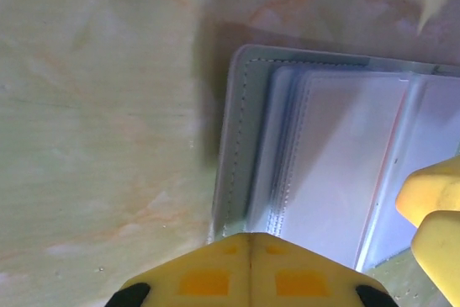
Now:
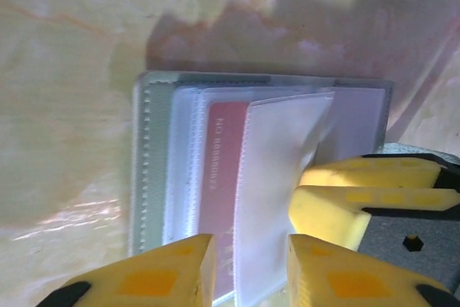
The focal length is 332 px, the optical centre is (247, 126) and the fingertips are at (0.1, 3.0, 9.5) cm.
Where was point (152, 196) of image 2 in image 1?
[236, 205]
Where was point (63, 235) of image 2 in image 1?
[129, 253]
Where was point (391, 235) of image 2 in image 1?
out of view
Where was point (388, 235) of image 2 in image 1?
out of view
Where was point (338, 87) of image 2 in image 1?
[435, 76]
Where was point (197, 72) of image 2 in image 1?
[298, 50]
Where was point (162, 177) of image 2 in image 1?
[251, 179]
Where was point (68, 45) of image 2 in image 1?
[146, 19]
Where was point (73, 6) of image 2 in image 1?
out of view
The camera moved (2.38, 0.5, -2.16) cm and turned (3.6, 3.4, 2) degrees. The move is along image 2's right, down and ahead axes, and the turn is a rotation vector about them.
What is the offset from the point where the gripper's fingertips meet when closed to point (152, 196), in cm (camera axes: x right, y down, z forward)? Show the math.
In image 1: (236, 205)
Lens distortion: small
Without the rotation = (236, 205) rotated by (-3.6, -3.4, -2) degrees = (219, 228)
Parallax in x = 219 − 152 = 67 px
Pixels from centre = 219 − 247 = -28 px
Depth = (focal length × move right − pixels from centre × move ahead) ÷ parallax = (332 × 2.38 − (-28) × (-2.16)) ÷ 67 = (790.16 − 60.48) ÷ 67 = 729.68 ÷ 67 = 10.9 cm
Right of the camera = (x − centre x) × depth ÷ focal length = (152 − 247) × 10.9 ÷ 332 = -3.1 cm
Down from the camera = (y − centre y) × depth ÷ focal length = (196 − 126) × 10.9 ÷ 332 = 2.3 cm
Offset = (right, down, depth) − fingertips = (-3.1, 2.3, 10.9) − (0.1, 3.0, 9.5) = (-3.2, -0.7, 1.4) cm
Between the fingers? maybe
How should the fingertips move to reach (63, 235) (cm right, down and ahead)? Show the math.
In image 1: (129, 253)
Lens distortion: small
Without the rotation = (129, 253) rotated by (-3.6, -3.4, -2) degrees = (108, 286)
Parallax in y = 286 − 235 = 51 px
Pixels from centre = 286 − 126 = 160 px
Depth = (focal length × move down − pixels from centre × move ahead) ÷ parallax = (332 × 0.5 − 160 × (-2.16)) ÷ 51 = (166 − (-345.6)) ÷ 51 = 511.6 ÷ 51 = 10.0 cm
Right of the camera = (x − centre x) × depth ÷ focal length = (63 − 247) × 10.0 ÷ 332 = -5.5 cm
Down from the camera = (y − centre y) × depth ÷ focal length = (235 − 126) × 10.0 ÷ 332 = 3.3 cm
Offset = (right, down, depth) − fingertips = (-5.5, 3.3, 10.0) − (0.1, 3.0, 9.5) = (-5.6, 0.3, 0.5) cm
Between the fingers? no
